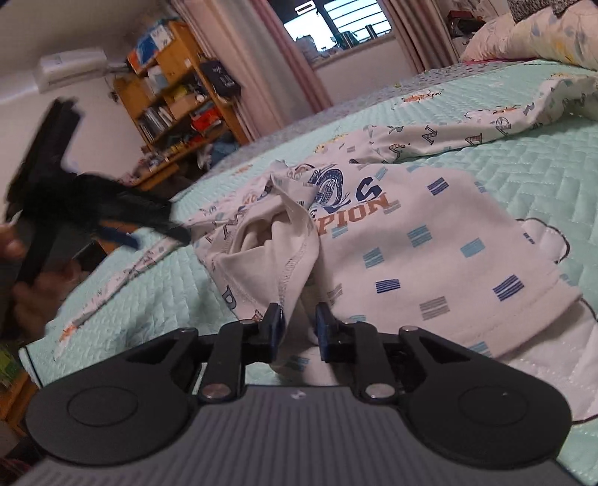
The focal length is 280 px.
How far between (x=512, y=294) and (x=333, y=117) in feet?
3.53

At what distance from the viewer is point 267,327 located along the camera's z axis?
0.325 ft

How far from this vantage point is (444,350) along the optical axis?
2.79 inches

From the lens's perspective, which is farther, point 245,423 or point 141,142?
point 141,142

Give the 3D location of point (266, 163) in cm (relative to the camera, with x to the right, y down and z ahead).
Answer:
(-8.7, -21.2, 73.2)

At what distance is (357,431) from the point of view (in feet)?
0.14

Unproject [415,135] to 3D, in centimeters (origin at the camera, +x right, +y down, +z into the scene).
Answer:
(13.1, -12.0, 27.9)

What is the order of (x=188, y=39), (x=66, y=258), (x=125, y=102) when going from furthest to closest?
1. (x=125, y=102)
2. (x=188, y=39)
3. (x=66, y=258)

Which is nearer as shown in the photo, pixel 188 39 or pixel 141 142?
pixel 188 39

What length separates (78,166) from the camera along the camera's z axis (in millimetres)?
1697

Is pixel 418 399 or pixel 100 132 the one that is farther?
pixel 100 132

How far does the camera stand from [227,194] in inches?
24.04

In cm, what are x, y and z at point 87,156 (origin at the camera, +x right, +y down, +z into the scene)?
(-180.2, -73.5, 178.6)

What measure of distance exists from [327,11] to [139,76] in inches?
83.28

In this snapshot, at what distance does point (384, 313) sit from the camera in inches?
5.20

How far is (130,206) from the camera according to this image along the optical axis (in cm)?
18.0

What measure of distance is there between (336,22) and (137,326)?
331.2cm

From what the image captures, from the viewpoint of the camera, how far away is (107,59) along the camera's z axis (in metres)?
1.85

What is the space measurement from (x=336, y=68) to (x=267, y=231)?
2474 millimetres

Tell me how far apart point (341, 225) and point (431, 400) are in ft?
0.52

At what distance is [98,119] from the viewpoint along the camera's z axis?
75.63 inches

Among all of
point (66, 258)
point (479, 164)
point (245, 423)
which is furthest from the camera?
point (479, 164)

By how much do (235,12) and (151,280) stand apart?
265.5 cm
